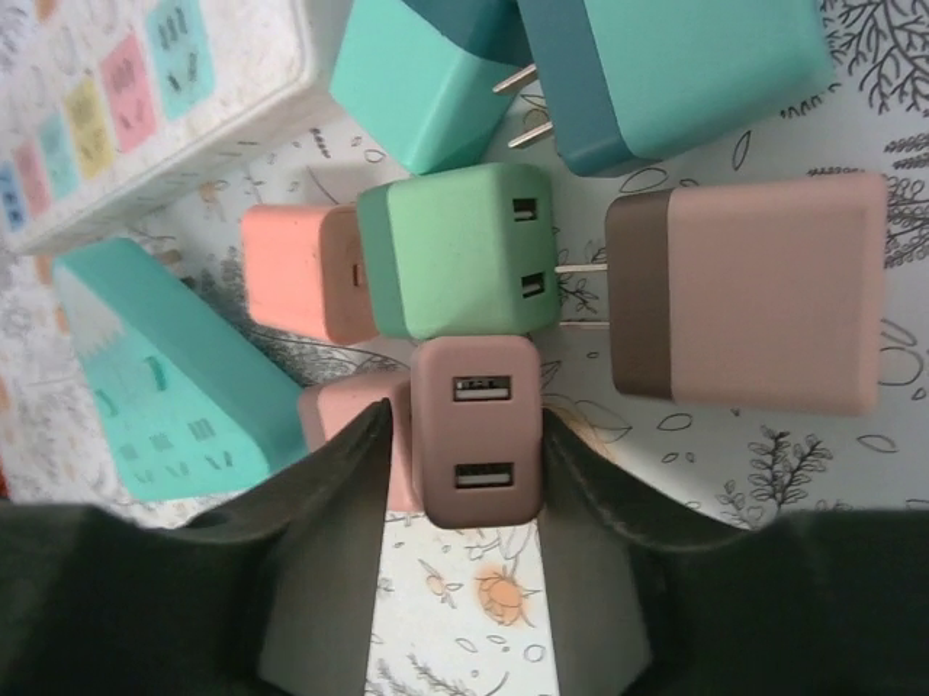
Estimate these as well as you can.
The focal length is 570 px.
Would moving the gripper 200 millimetres in its pointing direction leave it still before the white power strip? True or false?
Answer:
False.
By how much, and which way, is the white power strip off to the side of the gripper? No need to be exact.
Answer:
119 millimetres left.
